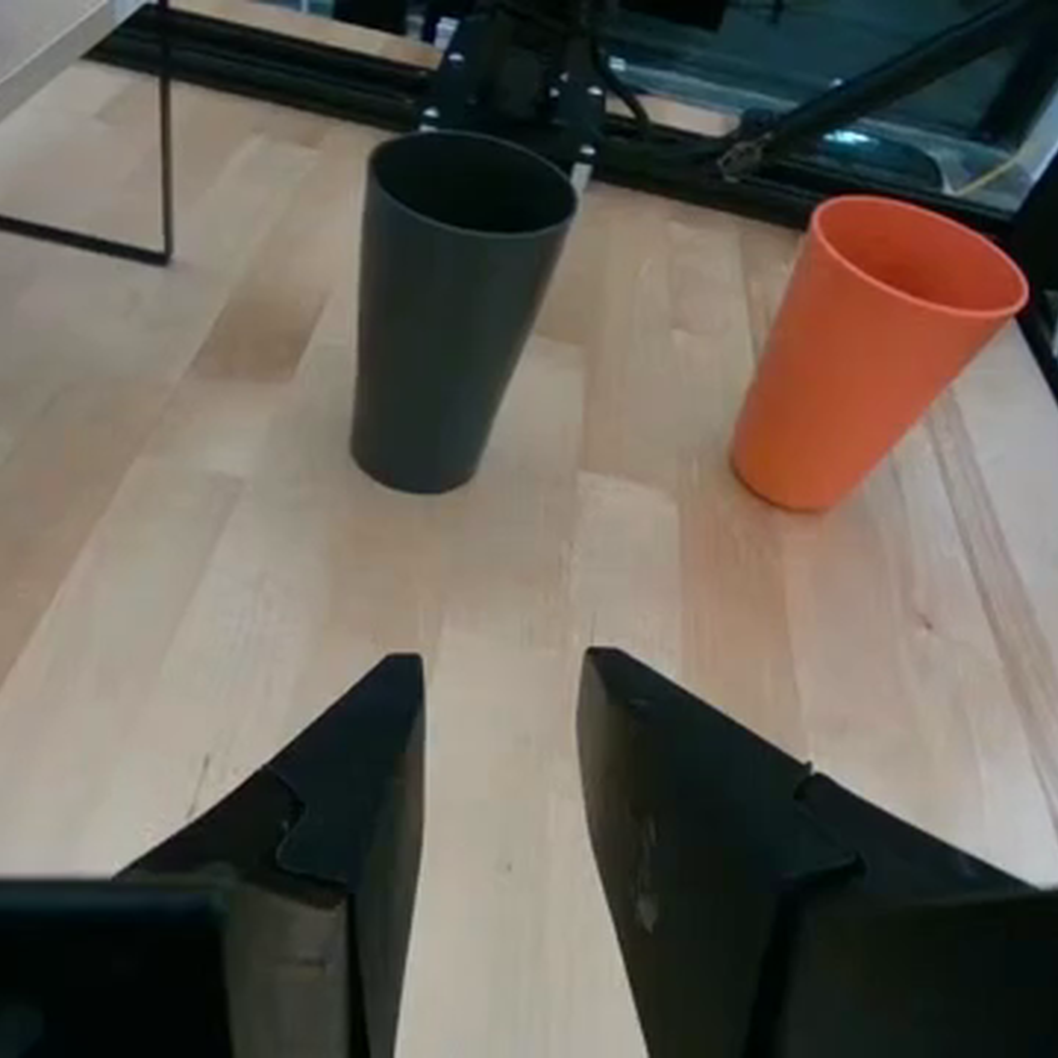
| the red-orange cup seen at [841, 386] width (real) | 7.3 cm |
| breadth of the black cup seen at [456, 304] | 6.6 cm |
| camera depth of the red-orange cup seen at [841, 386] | 38.6 cm |
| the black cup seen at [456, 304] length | 14.1 cm |
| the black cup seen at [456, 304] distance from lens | 34.1 cm |
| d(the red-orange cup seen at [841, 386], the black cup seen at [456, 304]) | 16.7 cm |
